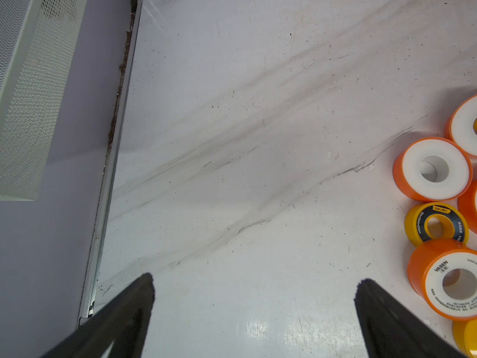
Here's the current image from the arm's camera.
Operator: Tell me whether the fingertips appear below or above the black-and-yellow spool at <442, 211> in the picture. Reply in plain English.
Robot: The fingertips appear below the black-and-yellow spool at <442, 211> in the picture.
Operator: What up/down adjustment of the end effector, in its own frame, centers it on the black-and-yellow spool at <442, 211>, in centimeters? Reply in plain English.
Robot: The up/down offset of the black-and-yellow spool at <442, 211> from the tool axis, in the gripper's own frame, is 5.0 cm down.
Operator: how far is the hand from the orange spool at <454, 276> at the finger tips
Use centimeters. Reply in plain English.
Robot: 25.0 cm from the fingertips.
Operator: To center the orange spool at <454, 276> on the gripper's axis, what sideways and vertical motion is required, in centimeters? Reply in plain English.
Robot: The sideways and vertical offset from the gripper's axis to the orange spool at <454, 276> is 21.1 cm to the right and 10.3 cm down.
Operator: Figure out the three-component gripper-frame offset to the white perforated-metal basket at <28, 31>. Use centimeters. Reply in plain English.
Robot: 18.7 cm to the left, 11.3 cm up and 13.0 cm forward in the gripper frame.
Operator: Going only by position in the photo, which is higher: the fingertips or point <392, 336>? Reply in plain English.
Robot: The fingertips are higher in the photo.
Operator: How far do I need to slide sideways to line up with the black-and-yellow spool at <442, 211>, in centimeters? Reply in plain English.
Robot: 20.8 cm to the right, more or less.
